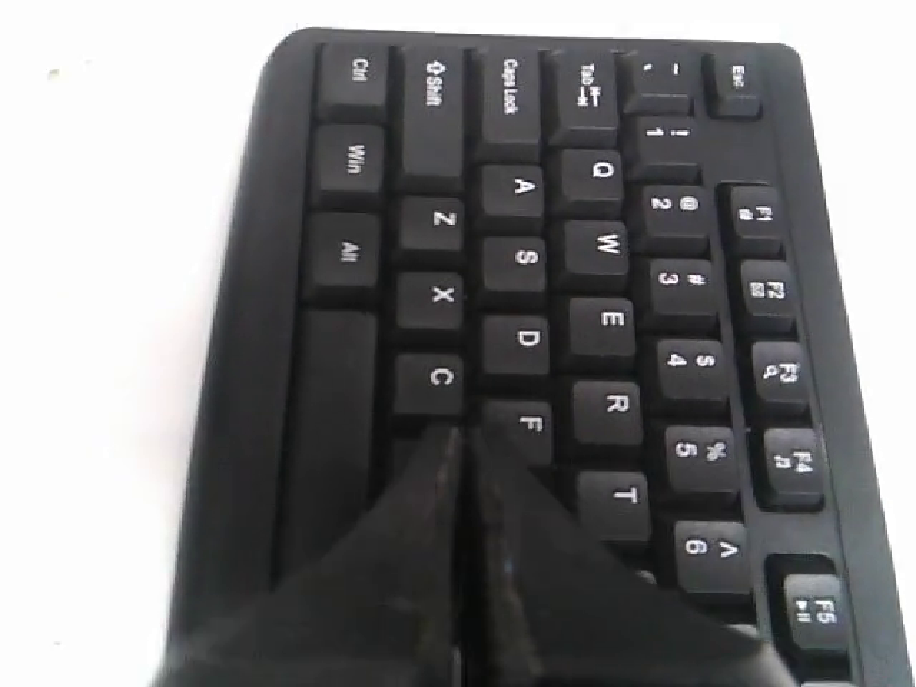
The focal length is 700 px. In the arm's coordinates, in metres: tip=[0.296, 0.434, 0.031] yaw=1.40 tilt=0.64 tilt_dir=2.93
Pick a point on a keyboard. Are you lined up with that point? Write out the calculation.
Keyboard: at (554, 239)
Spot straight below the gripper: (458, 515)
Error right in the picture: about 0.022 m
Error up in the picture: about 0.063 m
Picture right, in the arm's axes = (cos(yaw), sin(yaw)) = (cos(1.40), sin(1.40)) = (0.170, 0.985)
Picture up, in the arm's axes = (-sin(yaw), cos(yaw)) = (-0.985, 0.170)
Move = error right * picture right + error up * picture up = 0.022 * (0.170, 0.985) + 0.063 * (-0.985, 0.170) = (-0.058, 0.032) m
New position = tip + move = (0.296, 0.434) + (-0.058, 0.032) = (0.238, 0.466) m
Length of the move = sqrt((-0.058)^2 + 0.032^2) = 0.066 m
Lined up (within 0.02 m)? 0.066 >= 0.02, so no
